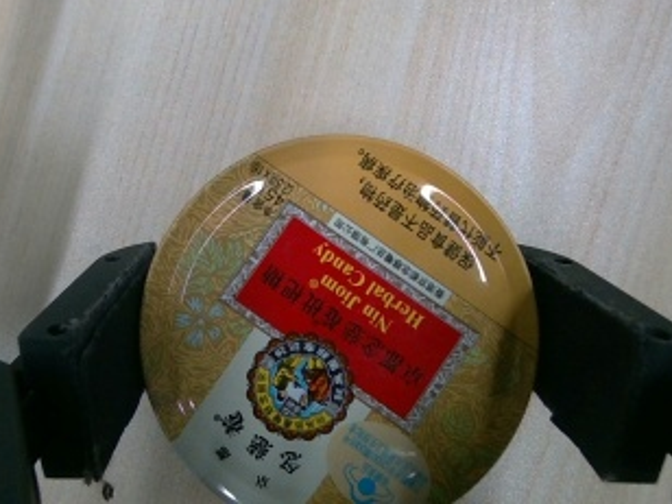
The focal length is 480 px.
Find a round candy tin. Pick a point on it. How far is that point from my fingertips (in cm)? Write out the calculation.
Where the fingertips would meet: at (328, 273), depth ≈ 11.4 cm
Round candy tin: at (341, 330), depth ≈ 8.4 cm
Forward = object depth - fingertip depth = 8.4 - 11.4 = -3.0 cm
Right of the fingertips ≈ 0.0 cm
Down from the fingertips ≈ 0.8 cm
Straight-line distance = √(forward² + right² + down²) = √((-3.0)² + 0.0² + 0.8²) = 3.1 cm
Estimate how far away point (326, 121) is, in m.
0.11
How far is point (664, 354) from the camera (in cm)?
6.2
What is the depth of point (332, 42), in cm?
11.0
